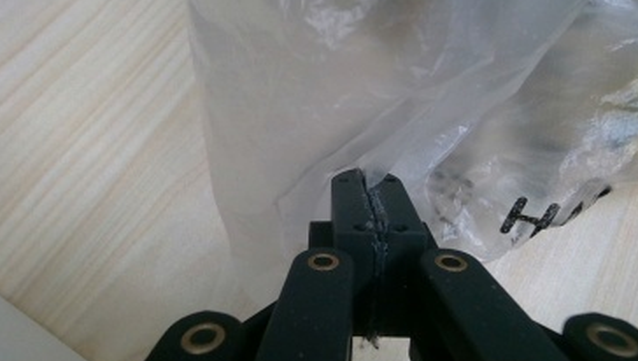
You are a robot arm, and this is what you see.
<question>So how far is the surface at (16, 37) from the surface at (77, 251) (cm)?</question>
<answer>My estimate is 10.7 centimeters.</answer>
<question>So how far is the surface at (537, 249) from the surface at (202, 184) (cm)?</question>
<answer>My estimate is 13.7 centimeters.</answer>
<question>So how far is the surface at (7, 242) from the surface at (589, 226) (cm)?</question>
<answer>My estimate is 23.2 centimeters.</answer>
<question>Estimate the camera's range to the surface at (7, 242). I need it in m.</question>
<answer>The depth is 0.152 meters.</answer>
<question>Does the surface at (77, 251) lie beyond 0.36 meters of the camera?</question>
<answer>no</answer>
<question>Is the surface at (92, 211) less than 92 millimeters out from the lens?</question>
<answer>no</answer>
